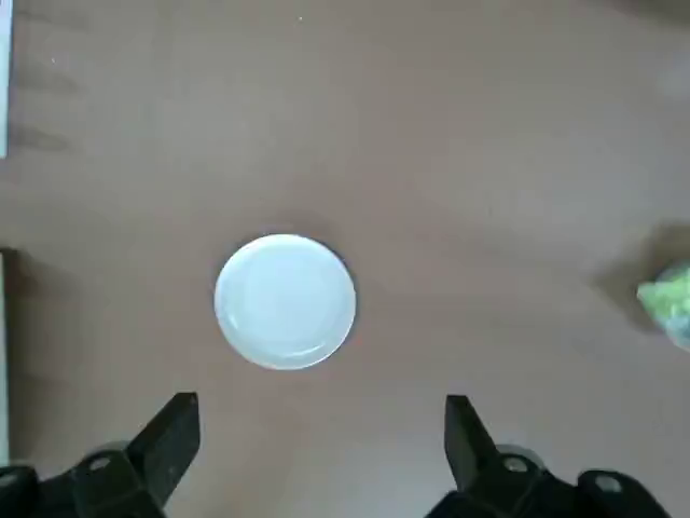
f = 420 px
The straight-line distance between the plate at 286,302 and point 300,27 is three hundred forty-six millimetres.
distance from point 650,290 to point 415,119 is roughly three hundred ninety-three millimetres
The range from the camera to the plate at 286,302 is five hundred sixty-four millimetres.
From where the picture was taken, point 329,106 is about five hundred twenty-four millimetres away.
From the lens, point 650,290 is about five hundred sixty-two millimetres away.
